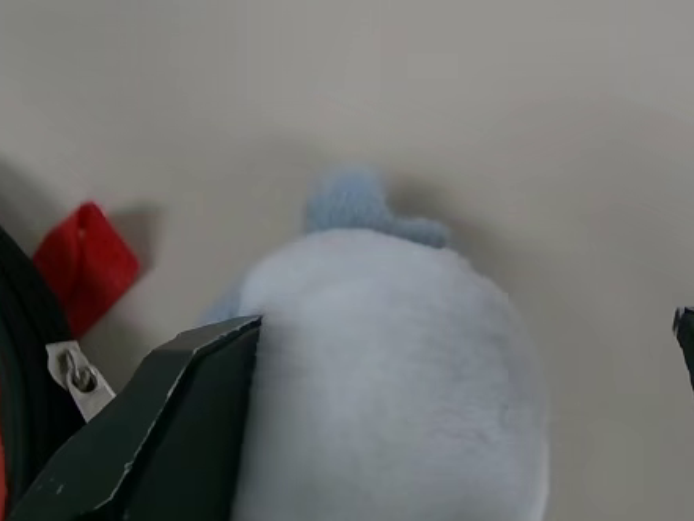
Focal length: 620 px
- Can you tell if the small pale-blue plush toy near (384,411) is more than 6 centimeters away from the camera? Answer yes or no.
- yes
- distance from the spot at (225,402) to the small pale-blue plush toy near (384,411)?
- 2.2 centimeters
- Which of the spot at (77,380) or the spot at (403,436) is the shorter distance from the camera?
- the spot at (403,436)
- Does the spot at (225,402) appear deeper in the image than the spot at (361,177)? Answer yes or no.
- no
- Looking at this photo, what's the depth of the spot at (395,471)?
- 8.6 centimeters
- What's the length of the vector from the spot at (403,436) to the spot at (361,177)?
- 5.6 centimeters
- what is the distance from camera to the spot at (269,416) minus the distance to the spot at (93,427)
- 2.3 centimeters
